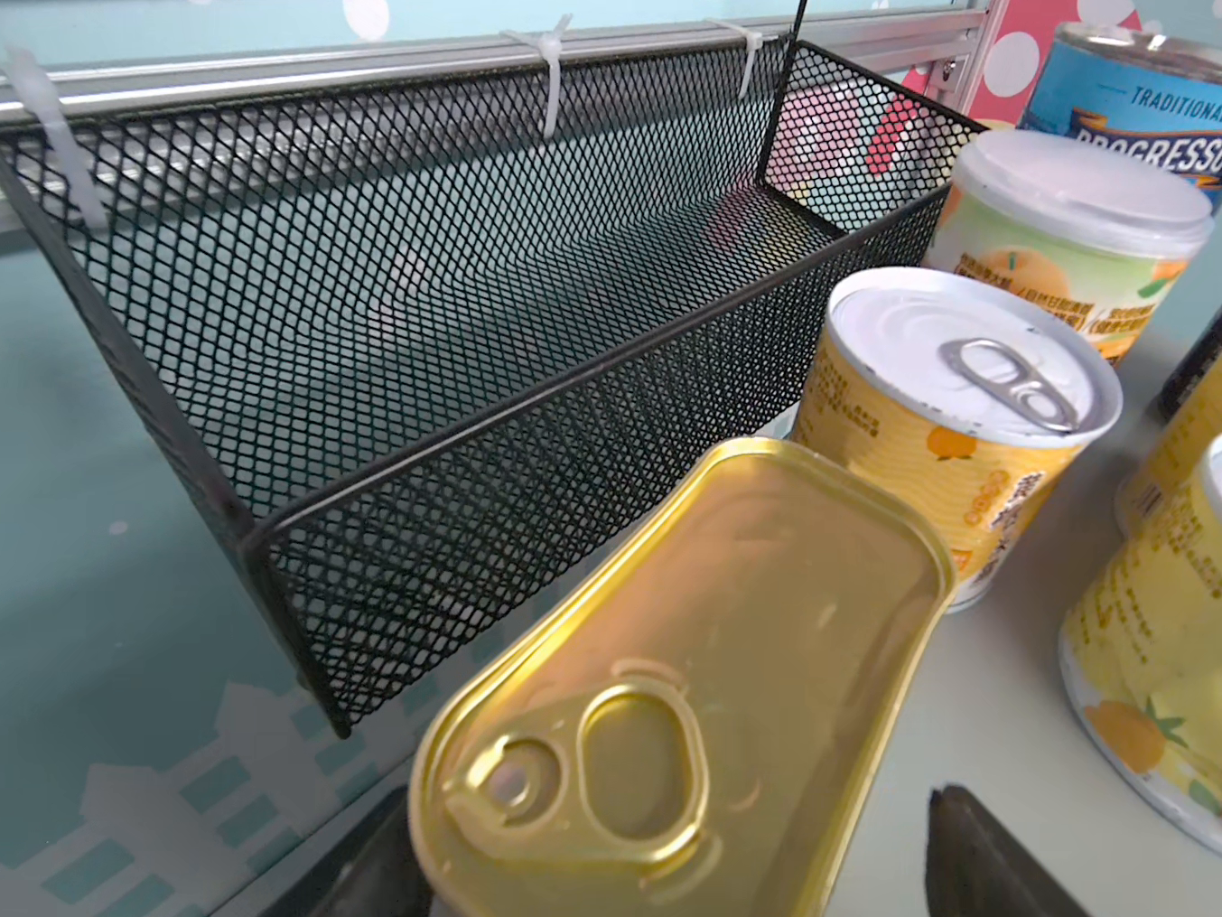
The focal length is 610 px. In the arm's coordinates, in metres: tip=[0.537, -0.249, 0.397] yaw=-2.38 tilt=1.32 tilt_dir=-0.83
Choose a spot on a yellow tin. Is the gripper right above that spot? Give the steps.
Yellow tin: at (642, 773)
Going straight down, the gripper lands at: (670, 827)
Offset right in the image ~ -0.006 m
Offset up in the image ~ 0.000 m
Image right, in the arm's axes = (cos(yaw), sin(yaw)) = (cos(-2.38), sin(-2.38)) = (-0.724, -0.690)
Image up, in the arm's axes = (-sin(yaw), cos(yaw)) = (0.690, -0.724)
Move = offset right * image right + offset up * image up = -0.006 * (-0.724, -0.690) + 0.000 * (0.690, -0.724) = (0.004, 0.004) m
Goal = tip + move = (0.537, -0.249) + (0.004, 0.004) = (0.541, -0.245) m
Distance to move = sqrt(0.004**2 + 0.004**2) = 0.006 m
Lined up (within 0.02 m)? 0.006 < 0.02, so yes
